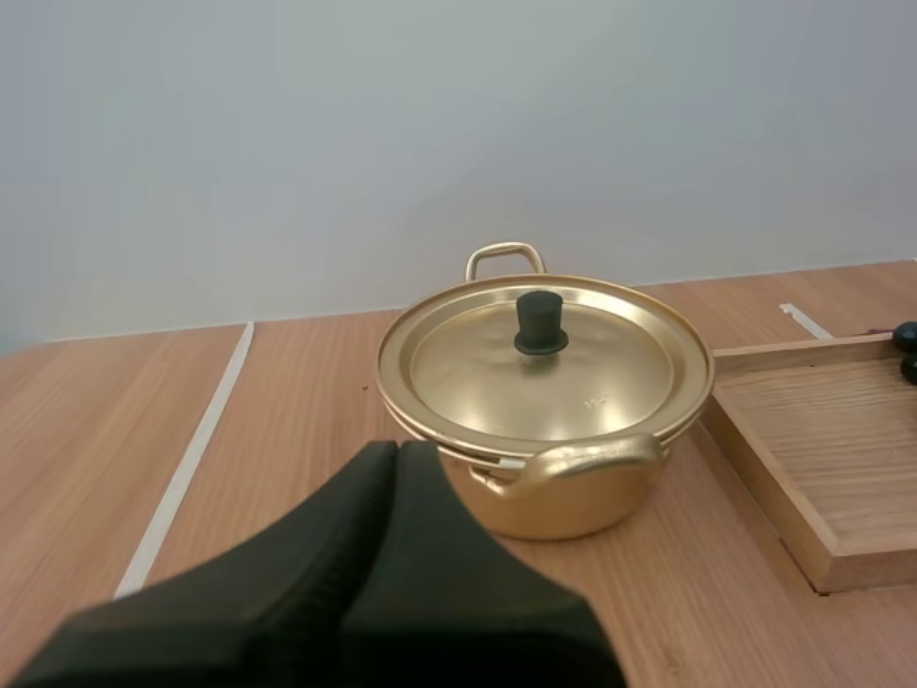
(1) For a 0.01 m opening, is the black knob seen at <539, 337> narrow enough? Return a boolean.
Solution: false
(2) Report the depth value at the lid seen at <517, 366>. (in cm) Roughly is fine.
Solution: 27 cm
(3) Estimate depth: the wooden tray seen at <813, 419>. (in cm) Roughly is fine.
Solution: 33 cm
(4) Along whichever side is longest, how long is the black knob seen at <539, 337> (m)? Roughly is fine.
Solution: 0.03 m
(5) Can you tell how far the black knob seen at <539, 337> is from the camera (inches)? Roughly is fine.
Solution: 11 in
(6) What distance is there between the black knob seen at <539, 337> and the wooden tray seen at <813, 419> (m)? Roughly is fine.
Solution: 0.18 m
